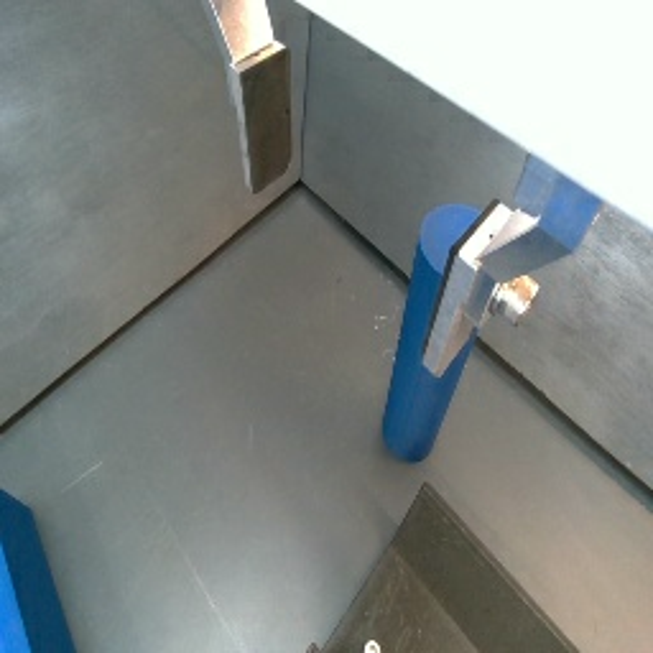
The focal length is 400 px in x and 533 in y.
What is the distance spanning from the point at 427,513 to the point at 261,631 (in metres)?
0.118

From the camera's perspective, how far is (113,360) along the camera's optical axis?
338 millimetres

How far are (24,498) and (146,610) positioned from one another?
0.116 m

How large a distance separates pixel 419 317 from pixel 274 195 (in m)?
0.256

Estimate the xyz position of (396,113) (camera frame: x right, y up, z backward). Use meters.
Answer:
(0.072, 0.149, -0.366)

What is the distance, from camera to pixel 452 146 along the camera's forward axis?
1.124ft

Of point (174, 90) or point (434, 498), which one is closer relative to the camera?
point (434, 498)

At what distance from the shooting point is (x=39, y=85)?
0.308 meters

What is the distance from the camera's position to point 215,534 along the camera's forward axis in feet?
0.901

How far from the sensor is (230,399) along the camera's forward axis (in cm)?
32.2

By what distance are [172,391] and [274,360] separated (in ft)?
0.279

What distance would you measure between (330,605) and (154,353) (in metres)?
0.208

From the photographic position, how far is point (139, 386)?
1.073 ft

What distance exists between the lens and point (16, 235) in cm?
30.3

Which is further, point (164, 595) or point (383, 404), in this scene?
point (383, 404)

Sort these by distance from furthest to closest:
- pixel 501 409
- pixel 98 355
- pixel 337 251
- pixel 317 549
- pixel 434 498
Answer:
pixel 337 251
pixel 98 355
pixel 501 409
pixel 317 549
pixel 434 498

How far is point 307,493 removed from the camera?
28.7 centimetres

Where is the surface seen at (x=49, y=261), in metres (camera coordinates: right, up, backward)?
(-0.214, 0.041, -0.315)

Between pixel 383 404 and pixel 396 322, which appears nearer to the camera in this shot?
pixel 383 404

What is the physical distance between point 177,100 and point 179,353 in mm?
172

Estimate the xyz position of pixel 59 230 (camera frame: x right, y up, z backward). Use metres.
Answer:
(-0.208, 0.059, -0.318)

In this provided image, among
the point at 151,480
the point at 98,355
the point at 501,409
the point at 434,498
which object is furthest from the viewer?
the point at 98,355

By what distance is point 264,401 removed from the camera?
1.051 ft
